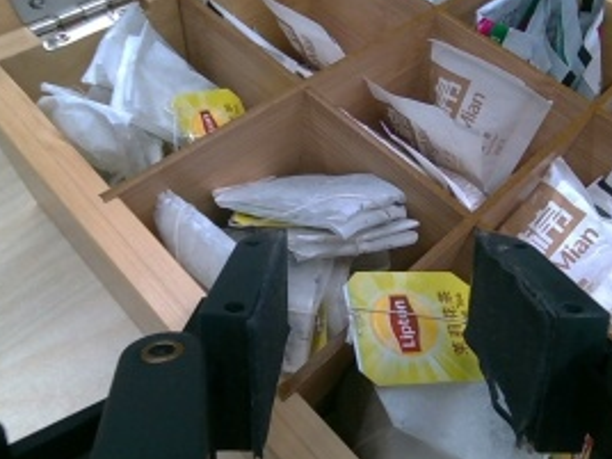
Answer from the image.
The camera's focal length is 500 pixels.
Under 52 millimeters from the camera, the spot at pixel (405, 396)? no
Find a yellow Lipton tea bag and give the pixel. (409, 325)
